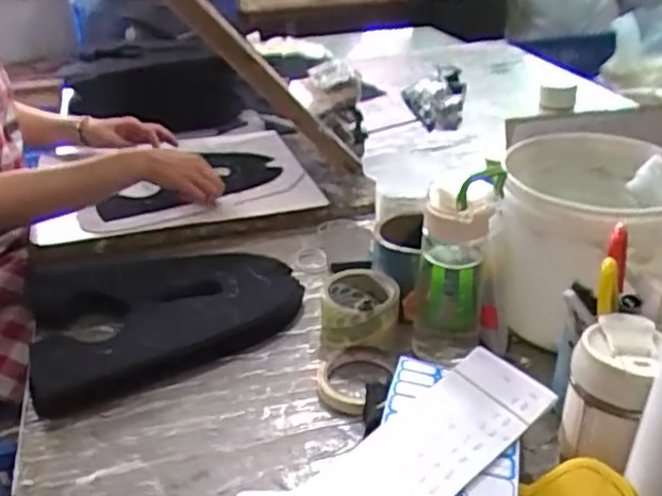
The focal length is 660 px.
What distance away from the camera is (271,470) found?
60.9cm

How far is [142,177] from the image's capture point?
0.954 meters

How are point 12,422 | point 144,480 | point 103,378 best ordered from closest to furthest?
point 144,480 < point 103,378 < point 12,422

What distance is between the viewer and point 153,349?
725mm

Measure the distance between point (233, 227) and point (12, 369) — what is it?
0.371 metres

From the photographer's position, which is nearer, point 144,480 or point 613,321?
point 613,321

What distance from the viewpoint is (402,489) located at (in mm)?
519

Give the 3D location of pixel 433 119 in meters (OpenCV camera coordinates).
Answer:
(0.189, -0.236, 1.209)

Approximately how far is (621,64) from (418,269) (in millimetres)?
2137

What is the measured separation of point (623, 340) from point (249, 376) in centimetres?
38.5

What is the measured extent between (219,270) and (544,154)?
438 millimetres

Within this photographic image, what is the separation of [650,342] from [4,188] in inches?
29.86

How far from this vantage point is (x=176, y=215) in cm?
101.4

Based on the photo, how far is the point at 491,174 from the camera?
0.624m

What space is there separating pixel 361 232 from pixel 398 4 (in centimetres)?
197.6

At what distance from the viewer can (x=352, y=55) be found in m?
2.012

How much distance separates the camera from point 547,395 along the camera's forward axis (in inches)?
23.63

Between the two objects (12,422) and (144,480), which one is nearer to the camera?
(144,480)

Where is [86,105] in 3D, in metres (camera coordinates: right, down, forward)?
(-0.459, -0.267, 1.232)

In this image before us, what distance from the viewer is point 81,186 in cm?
89.2

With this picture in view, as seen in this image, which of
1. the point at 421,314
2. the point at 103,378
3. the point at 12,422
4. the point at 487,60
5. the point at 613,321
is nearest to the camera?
the point at 613,321

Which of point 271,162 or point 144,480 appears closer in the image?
point 144,480

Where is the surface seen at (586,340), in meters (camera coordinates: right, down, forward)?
(0.213, 0.077, 0.546)
